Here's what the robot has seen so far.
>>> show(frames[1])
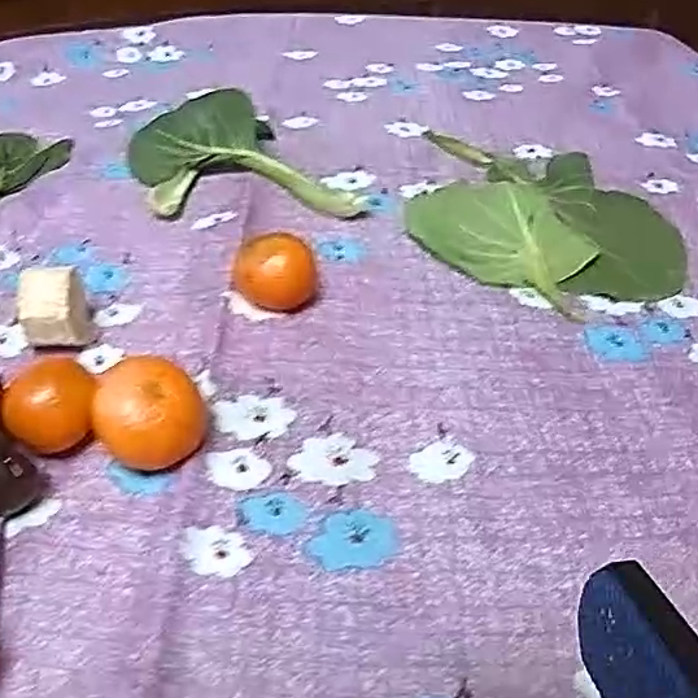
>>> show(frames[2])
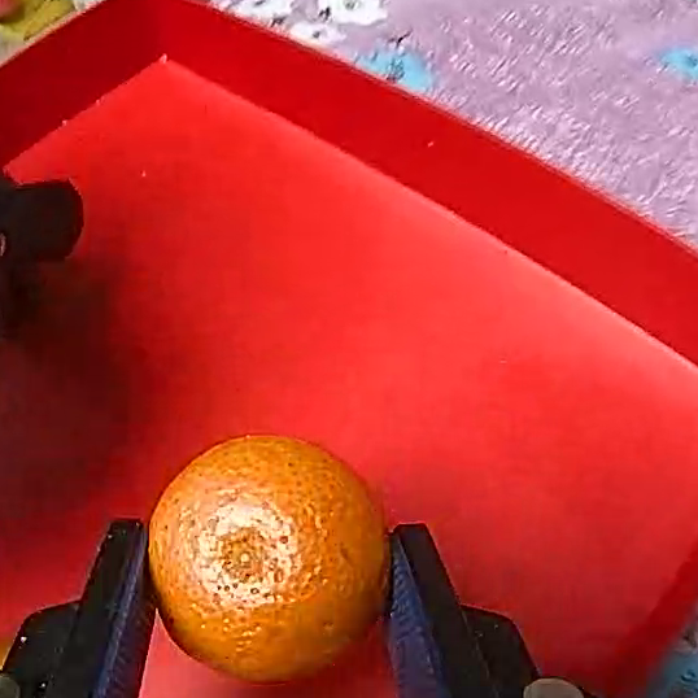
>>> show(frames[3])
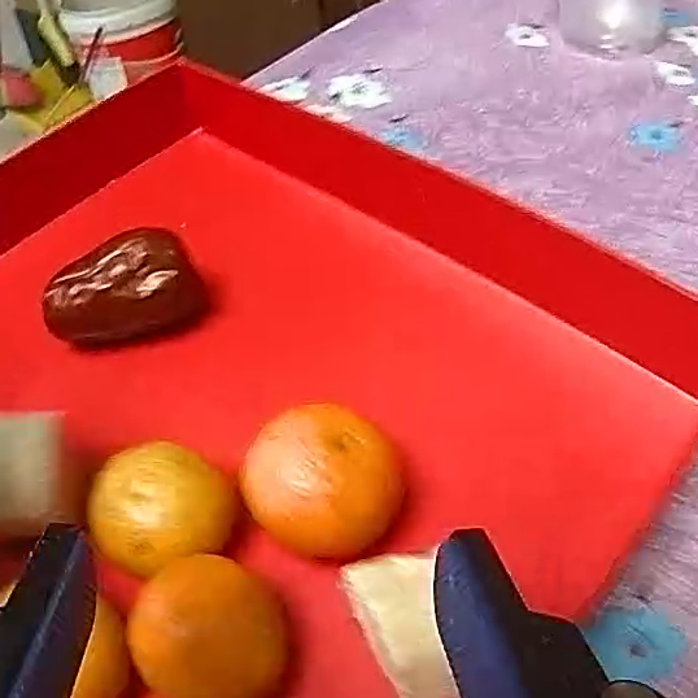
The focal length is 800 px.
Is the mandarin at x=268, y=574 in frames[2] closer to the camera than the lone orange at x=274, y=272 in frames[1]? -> Yep
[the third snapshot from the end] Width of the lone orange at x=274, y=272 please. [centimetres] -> 3.6 cm
